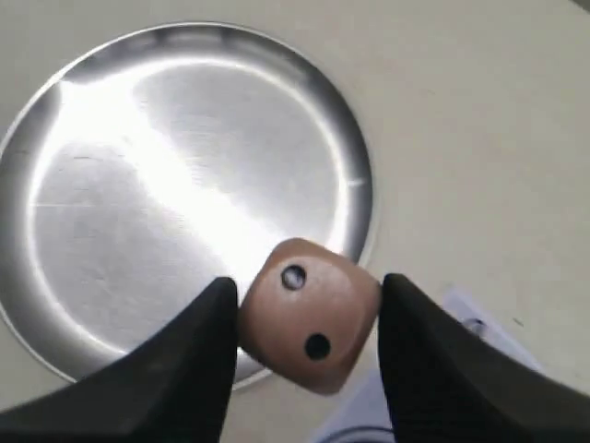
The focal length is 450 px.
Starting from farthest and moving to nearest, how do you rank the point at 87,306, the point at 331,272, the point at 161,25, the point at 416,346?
the point at 161,25 > the point at 87,306 > the point at 331,272 > the point at 416,346

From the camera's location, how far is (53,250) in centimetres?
30.4

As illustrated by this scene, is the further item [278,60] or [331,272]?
[278,60]

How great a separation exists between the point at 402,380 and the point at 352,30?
31.0cm

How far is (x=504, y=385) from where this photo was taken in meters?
0.067

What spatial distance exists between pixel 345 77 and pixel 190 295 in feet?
0.637

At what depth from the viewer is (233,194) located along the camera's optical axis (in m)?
0.316

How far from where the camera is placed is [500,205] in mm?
323

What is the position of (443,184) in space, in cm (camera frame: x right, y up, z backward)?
(10.7, 1.4, -32.6)

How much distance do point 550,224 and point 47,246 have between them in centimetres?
34.4

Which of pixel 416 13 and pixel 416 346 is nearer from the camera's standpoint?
pixel 416 346

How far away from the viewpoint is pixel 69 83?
1.080ft

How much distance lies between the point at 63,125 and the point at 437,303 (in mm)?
288

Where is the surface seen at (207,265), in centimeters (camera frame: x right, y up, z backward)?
(-5.7, -4.1, -30.4)

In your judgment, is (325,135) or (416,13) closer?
(325,135)

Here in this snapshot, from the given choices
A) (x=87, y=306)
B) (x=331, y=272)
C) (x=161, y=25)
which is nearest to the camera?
(x=331, y=272)

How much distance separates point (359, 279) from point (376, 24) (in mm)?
295

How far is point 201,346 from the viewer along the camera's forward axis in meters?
0.081

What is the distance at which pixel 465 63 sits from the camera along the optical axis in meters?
0.347

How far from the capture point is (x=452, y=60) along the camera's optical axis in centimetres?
34.8

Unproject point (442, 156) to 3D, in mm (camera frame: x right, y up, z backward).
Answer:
(108, 34, -330)

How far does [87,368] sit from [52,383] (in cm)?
2.9

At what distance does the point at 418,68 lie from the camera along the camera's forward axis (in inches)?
13.61
